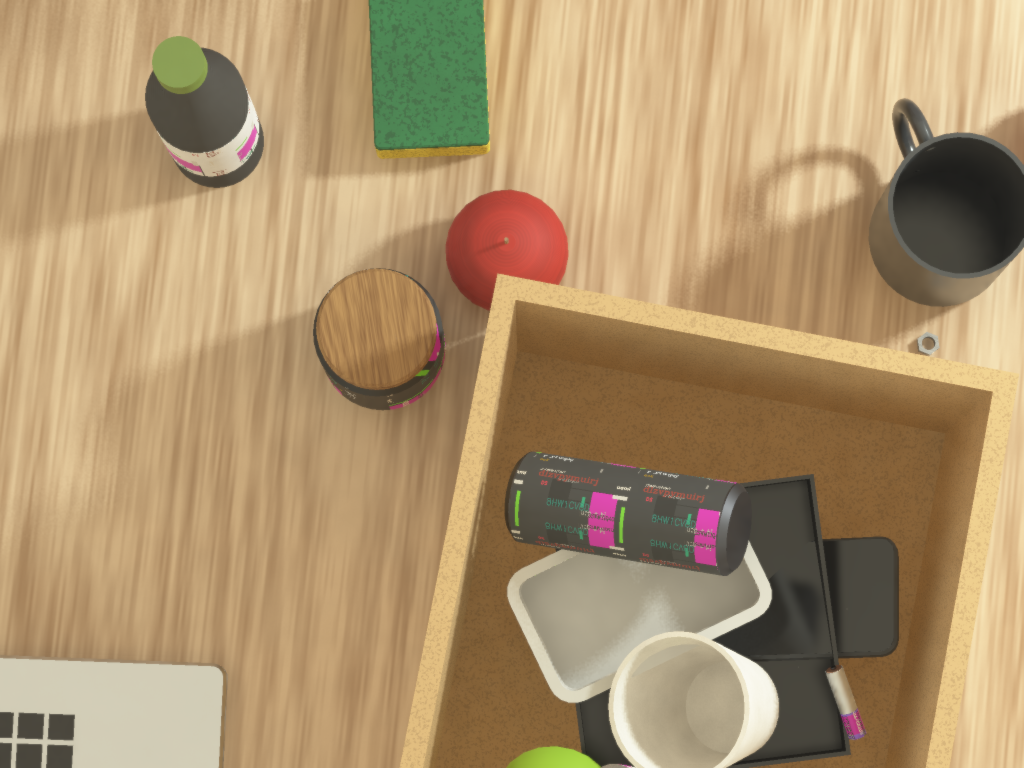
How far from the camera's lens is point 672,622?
1.914 m

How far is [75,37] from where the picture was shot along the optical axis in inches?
82.95

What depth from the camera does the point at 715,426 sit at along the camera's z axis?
2.070 meters

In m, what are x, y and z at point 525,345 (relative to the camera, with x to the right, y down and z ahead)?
(0.008, -0.024, 2.045)

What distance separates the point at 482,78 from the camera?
2.066 meters

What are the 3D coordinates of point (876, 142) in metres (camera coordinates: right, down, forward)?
(0.232, -0.154, 2.095)

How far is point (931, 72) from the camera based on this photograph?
82.69 inches

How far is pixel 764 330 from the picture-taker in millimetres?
1858

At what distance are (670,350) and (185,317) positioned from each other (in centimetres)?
33.3

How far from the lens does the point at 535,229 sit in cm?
202.2

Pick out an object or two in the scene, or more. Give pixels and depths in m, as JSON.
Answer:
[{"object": "can", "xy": [628, 513], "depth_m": 1.850}, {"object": "cup", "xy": [691, 705], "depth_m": 1.939}]

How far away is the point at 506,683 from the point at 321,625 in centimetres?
12.2

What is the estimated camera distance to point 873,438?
6.786 feet

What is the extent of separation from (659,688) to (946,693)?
0.578 ft

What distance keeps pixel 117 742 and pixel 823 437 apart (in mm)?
480
